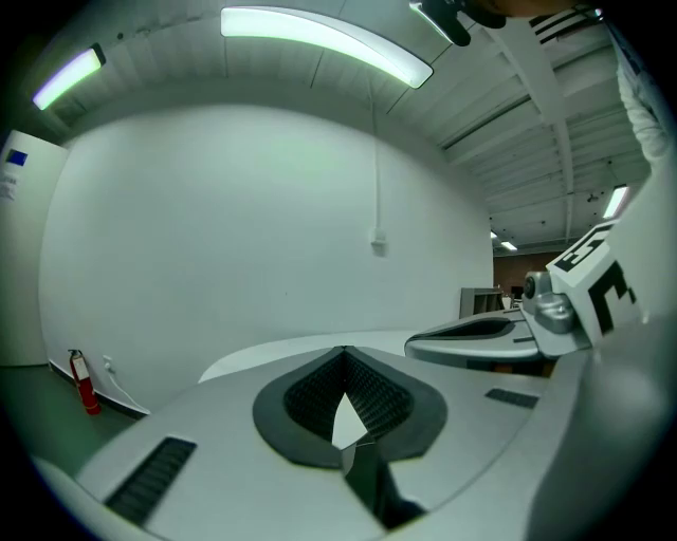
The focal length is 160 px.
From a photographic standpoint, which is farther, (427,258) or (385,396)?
(427,258)

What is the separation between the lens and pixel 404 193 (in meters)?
1.065

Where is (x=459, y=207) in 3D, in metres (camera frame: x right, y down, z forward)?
(1.201, -0.625, 1.340)

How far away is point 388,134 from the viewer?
1.059m

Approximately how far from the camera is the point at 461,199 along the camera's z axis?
1.373 meters

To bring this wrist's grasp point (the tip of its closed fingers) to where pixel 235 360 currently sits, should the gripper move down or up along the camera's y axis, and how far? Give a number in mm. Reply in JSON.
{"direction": "down", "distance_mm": 261}

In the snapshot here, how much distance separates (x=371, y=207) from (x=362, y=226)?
15.3 cm

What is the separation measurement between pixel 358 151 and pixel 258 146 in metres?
0.638

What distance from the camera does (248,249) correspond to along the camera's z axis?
705mm

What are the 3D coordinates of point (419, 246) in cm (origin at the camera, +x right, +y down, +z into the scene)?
(57.1, -16.4, 108.7)

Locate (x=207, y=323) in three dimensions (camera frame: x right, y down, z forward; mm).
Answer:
(-641, 265, 617)

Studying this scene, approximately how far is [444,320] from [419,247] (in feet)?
2.207

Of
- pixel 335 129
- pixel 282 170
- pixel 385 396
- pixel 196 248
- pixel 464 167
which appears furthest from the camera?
pixel 464 167

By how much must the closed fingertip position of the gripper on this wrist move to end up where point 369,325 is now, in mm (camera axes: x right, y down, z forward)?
(165, 288, 808)

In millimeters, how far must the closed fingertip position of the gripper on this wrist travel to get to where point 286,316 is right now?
728

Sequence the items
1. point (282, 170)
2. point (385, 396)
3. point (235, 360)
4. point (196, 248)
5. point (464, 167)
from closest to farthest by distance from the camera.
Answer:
point (385, 396) < point (235, 360) < point (196, 248) < point (282, 170) < point (464, 167)

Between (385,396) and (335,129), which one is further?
(335,129)

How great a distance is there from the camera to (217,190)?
650 mm

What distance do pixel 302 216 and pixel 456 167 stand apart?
6.126 feet

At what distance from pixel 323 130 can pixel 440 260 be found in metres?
1.296

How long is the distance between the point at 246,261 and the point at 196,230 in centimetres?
31.1

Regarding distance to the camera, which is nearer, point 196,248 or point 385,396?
point 385,396

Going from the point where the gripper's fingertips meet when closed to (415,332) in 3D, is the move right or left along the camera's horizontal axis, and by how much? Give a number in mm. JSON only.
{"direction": "right", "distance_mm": 462}

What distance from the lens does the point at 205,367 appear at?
58.9cm

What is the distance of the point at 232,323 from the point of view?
0.660 m

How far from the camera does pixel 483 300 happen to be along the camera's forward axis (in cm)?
125.0

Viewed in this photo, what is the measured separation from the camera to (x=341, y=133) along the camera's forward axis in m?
0.907
